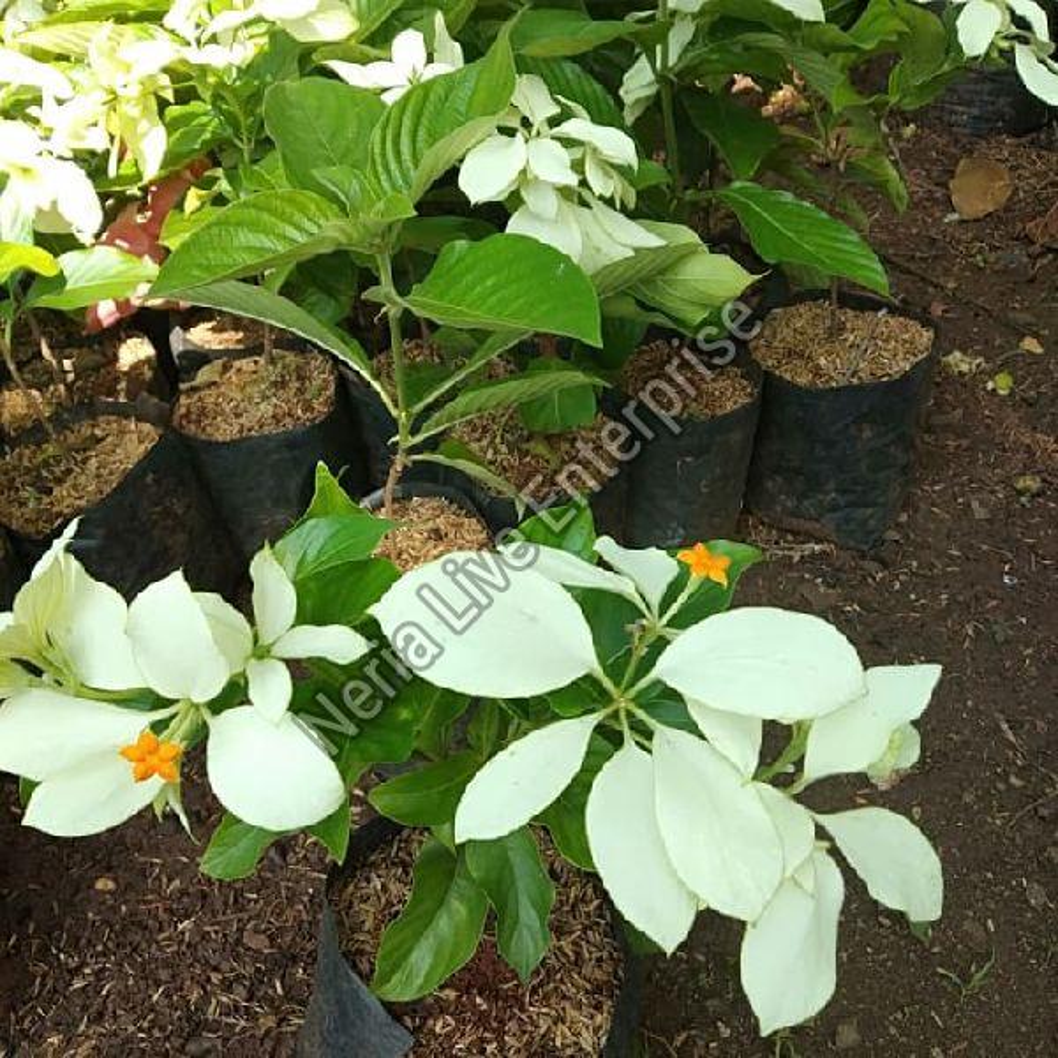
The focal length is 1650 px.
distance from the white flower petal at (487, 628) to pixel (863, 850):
18.6cm
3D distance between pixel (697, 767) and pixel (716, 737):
1.5cm
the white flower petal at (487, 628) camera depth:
68.1cm
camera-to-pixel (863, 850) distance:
69.7cm
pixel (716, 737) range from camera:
66.7cm
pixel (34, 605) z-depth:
68.9cm
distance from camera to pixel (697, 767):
66.8cm
